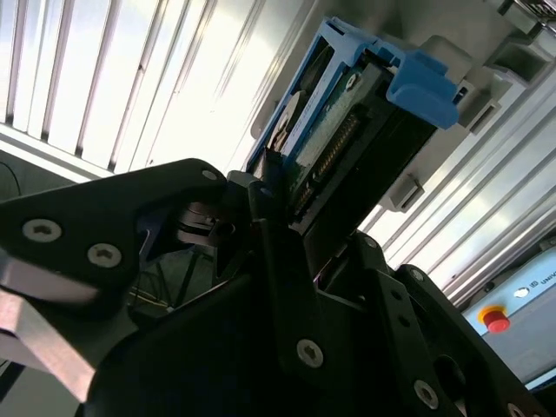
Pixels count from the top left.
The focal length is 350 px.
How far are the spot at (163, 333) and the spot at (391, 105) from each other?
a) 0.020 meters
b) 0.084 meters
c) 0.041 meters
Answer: b
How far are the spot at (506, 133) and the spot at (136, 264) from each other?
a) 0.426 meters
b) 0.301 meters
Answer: a
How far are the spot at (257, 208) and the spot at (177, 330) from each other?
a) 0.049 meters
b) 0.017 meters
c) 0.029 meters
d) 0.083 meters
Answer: a
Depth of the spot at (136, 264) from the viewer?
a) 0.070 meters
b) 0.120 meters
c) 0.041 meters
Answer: a
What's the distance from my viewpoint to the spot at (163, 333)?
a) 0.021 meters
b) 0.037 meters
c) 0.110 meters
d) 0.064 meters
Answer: d
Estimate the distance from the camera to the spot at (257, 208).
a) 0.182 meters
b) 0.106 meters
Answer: b
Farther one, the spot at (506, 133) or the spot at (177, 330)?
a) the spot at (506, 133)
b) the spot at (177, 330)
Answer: a
